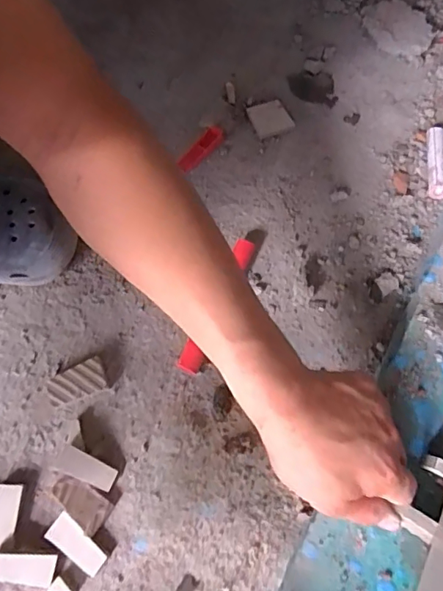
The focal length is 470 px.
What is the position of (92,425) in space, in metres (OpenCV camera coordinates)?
(-0.113, 0.108, 0.460)

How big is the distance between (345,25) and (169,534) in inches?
24.44

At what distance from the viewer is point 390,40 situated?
22.07 inches

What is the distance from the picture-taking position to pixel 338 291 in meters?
0.481

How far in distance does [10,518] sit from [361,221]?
0.416 meters

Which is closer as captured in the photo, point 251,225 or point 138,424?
point 138,424

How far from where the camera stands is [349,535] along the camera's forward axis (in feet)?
1.283

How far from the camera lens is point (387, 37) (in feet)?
1.843

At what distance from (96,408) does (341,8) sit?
59.7 cm

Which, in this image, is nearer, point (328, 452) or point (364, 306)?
point (328, 452)

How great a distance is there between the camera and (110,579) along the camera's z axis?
0.423 m

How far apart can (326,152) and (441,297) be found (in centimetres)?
21.2

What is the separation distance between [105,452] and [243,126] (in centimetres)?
37.2

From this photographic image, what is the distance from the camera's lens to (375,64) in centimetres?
56.8

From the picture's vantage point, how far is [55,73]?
0.246m

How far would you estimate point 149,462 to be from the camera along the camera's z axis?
0.442m

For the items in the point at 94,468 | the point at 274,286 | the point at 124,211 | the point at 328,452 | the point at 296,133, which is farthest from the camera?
the point at 296,133

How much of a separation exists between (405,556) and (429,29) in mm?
588

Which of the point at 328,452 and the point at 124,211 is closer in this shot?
the point at 124,211

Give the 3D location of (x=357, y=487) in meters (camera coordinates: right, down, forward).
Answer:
(0.090, 0.120, 0.336)

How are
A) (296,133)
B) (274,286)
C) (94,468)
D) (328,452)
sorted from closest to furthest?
(328,452)
(94,468)
(274,286)
(296,133)

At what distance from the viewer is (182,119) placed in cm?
54.1

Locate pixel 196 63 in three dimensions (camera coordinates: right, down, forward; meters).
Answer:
(-0.032, -0.309, 0.579)
